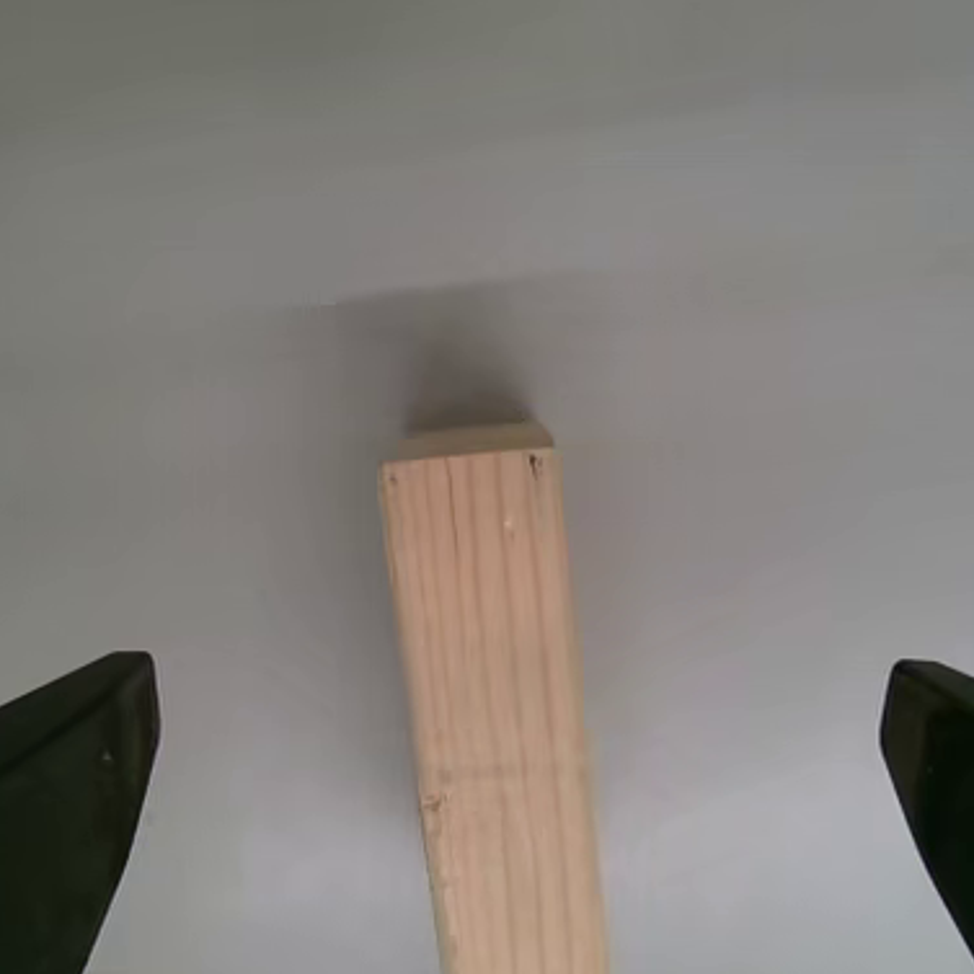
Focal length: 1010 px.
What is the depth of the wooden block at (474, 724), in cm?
20.7
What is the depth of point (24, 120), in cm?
24.9
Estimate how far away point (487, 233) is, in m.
0.251
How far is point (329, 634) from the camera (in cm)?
27.2
